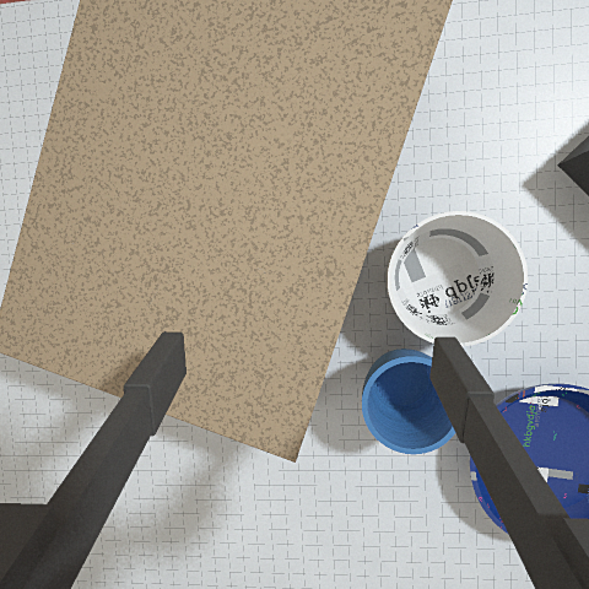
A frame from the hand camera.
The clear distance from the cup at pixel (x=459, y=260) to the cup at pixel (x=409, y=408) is 0.8 centimetres.
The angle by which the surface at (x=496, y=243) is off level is 82°.
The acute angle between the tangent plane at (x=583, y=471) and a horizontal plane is 0°.
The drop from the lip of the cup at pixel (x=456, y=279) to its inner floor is 4.8 centimetres.
